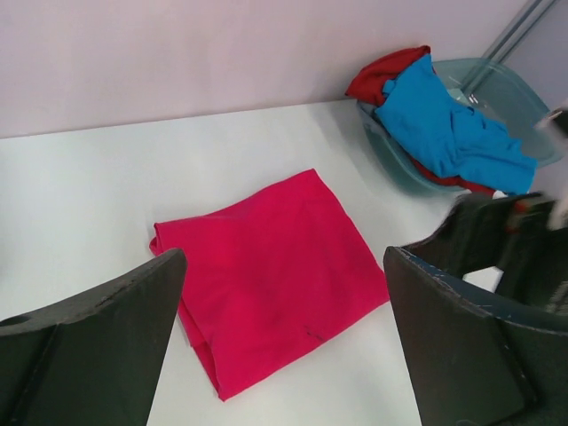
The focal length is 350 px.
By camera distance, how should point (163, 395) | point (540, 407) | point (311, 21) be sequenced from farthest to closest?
point (311, 21)
point (163, 395)
point (540, 407)

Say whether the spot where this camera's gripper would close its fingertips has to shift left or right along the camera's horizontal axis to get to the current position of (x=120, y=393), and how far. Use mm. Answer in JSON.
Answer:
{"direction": "left", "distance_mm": 42}

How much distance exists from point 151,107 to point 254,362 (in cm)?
39.1

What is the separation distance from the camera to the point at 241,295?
422mm

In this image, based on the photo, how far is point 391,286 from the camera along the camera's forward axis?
0.457ft

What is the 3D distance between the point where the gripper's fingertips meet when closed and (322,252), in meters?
0.33

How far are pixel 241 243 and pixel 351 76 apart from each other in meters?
0.37

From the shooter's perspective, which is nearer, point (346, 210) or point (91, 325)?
point (91, 325)

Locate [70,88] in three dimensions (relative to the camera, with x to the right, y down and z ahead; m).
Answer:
(-0.278, -0.160, 0.443)

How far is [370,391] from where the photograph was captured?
0.42 meters

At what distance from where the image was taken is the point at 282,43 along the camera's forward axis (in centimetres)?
49.5

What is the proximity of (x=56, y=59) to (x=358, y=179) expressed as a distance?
0.44m

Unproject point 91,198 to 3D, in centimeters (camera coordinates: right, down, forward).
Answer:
(-26.3, -1.9, 46.7)

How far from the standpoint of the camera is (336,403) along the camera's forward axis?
0.41 m

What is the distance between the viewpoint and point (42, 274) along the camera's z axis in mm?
409

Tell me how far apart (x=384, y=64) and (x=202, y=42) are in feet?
0.94

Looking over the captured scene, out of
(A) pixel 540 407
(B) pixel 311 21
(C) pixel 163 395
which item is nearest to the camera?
(A) pixel 540 407

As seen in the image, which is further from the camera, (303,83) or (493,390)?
(303,83)

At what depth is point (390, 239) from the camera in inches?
20.93

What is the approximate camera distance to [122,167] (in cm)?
49.7

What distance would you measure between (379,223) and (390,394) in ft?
0.79

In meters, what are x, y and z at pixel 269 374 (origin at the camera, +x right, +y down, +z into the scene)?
(-0.019, 0.189, 0.401)

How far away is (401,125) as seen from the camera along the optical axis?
49.6 cm

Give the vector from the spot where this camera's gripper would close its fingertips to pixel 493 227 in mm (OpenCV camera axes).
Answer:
(123, -9, 51)

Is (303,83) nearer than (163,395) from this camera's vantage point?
No

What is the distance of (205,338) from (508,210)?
0.33 m

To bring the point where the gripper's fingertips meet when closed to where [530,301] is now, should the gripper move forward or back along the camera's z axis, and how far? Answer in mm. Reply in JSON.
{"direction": "forward", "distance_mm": 52}
